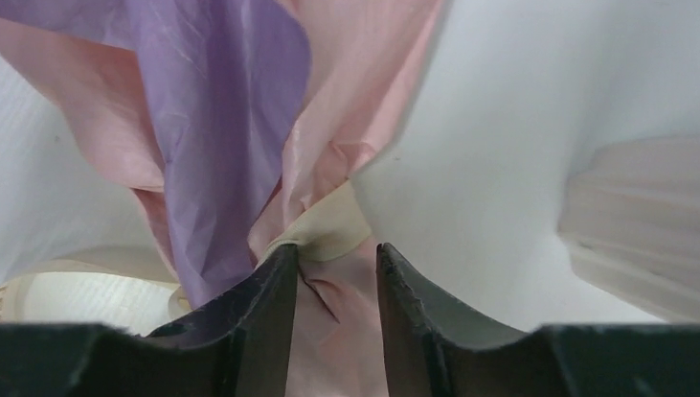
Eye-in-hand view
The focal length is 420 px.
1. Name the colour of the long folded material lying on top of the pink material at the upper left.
Purple
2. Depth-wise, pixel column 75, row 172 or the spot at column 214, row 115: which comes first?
The spot at column 214, row 115.
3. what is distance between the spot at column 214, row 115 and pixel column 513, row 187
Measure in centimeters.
Around 14.6 cm.
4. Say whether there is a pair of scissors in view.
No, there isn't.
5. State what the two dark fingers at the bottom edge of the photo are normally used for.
They are used for gripping and picking up objects.
